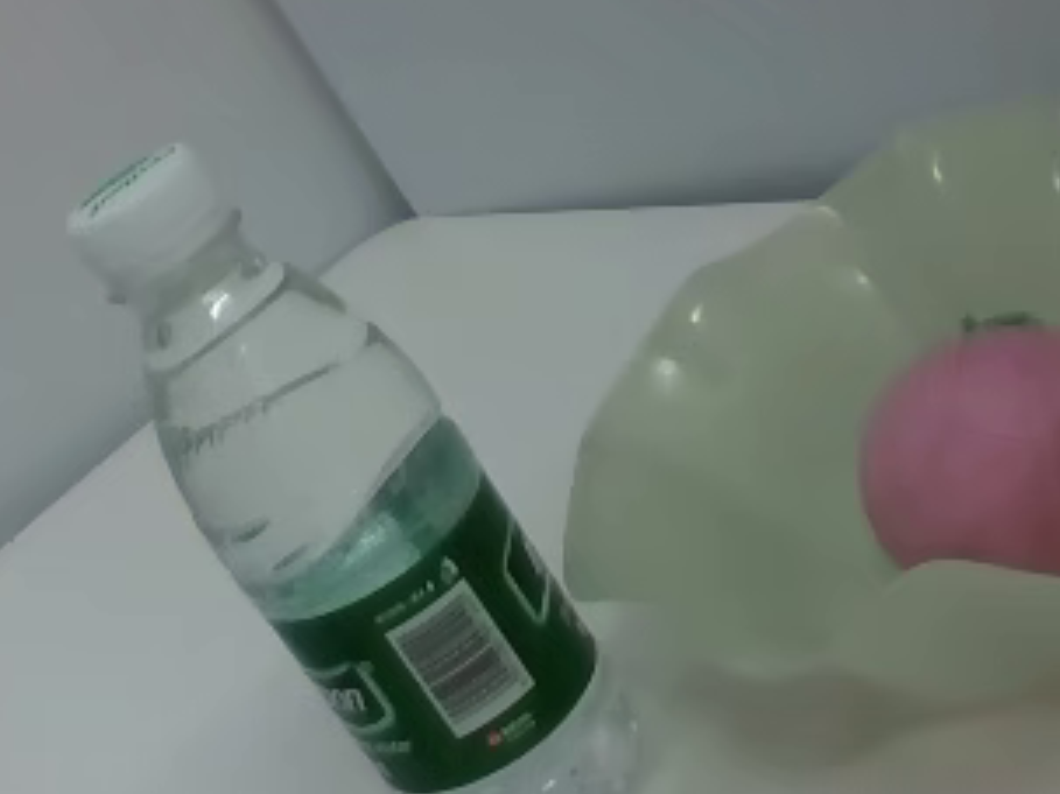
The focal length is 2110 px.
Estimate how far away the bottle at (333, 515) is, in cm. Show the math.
True size ~ 5.7 cm
Opposite edges: (237, 580), (458, 432)
Apparent size = sqrt((458 - 237)**2 + (580 - 432)**2) = 266 px
Depth = focal length * true size / apparent size = 2110 * 5.7 / 266 = 45.2 cm
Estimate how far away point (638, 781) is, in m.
0.486
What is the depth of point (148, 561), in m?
0.769
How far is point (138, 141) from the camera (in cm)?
89.0
